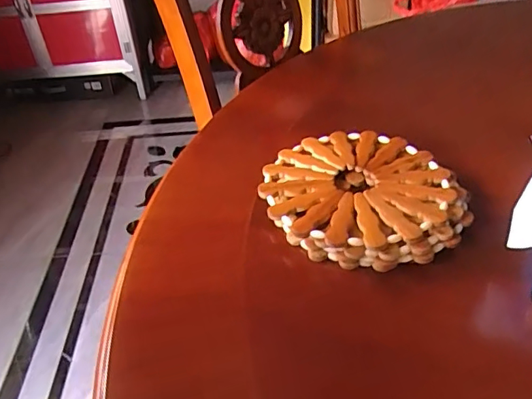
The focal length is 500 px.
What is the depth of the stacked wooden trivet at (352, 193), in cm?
46.9
